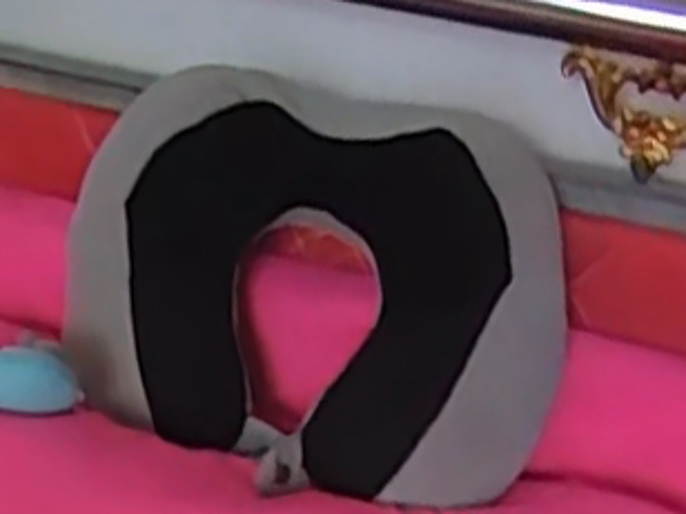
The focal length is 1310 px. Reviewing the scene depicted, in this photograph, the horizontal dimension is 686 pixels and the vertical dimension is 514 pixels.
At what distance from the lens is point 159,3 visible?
100.8 cm

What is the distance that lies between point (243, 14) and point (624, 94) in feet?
1.021

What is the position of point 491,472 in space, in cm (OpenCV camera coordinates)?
(9.6, 13.9, 84.8)

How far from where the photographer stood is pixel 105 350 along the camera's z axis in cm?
87.8

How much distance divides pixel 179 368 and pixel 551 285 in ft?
0.851

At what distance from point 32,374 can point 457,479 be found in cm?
27.3

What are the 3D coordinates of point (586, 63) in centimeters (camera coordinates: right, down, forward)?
(14.9, -11.9, 82.5)

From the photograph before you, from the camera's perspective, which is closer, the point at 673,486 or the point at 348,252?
the point at 673,486

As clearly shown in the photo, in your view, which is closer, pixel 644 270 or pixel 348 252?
pixel 644 270

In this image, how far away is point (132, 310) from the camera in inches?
34.28

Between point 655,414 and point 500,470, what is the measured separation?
104 mm

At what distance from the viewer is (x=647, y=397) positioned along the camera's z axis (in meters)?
0.826

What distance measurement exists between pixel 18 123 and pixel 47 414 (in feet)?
1.131

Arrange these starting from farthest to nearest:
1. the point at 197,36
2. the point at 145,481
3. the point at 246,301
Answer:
the point at 197,36, the point at 246,301, the point at 145,481

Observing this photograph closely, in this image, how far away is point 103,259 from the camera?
0.847 meters

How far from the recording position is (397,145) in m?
0.851

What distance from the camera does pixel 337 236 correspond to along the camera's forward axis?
2.990ft

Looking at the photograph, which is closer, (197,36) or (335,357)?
(335,357)

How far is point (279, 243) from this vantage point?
2.920 feet

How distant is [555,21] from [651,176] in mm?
129

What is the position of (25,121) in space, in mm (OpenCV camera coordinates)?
(-249, -107, 1026)

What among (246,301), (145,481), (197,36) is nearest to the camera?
(145,481)

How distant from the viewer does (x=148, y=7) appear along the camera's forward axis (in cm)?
102.1
